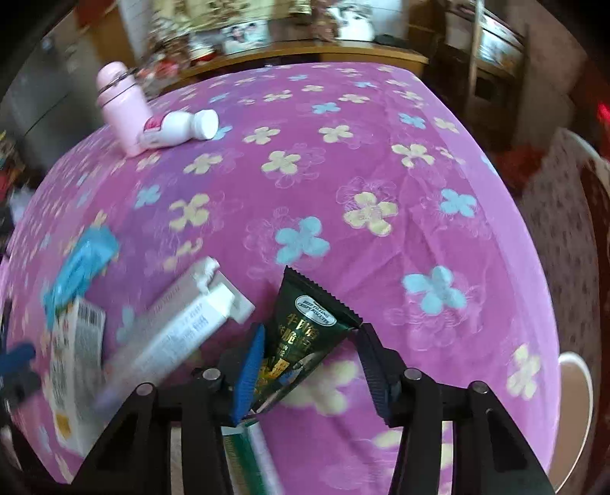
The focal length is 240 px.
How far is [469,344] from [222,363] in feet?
0.454

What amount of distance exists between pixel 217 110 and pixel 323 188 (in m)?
0.267

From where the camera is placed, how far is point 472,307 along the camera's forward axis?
0.126 meters

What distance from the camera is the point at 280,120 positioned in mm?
246

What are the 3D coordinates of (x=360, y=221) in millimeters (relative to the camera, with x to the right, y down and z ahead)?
(38, -35, 162)

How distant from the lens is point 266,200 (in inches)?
7.04

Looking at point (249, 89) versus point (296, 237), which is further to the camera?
point (249, 89)

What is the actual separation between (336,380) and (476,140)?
4.480 feet

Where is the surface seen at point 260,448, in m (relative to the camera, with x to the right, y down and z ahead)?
(-0.022, 0.085, 0.087)

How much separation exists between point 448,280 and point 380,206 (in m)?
0.074

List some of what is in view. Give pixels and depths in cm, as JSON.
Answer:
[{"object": "dark green biscuit wrapper", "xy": [301, 335], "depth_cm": 10.7}]

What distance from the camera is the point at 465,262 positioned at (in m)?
0.141

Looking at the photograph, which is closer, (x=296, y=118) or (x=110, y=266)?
(x=110, y=266)

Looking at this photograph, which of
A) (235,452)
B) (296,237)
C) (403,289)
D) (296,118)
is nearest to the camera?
(235,452)

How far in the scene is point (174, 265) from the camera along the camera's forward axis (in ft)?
0.518

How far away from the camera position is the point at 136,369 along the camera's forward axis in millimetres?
89

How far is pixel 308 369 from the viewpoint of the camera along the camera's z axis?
105 millimetres

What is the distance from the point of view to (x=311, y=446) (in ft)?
0.325
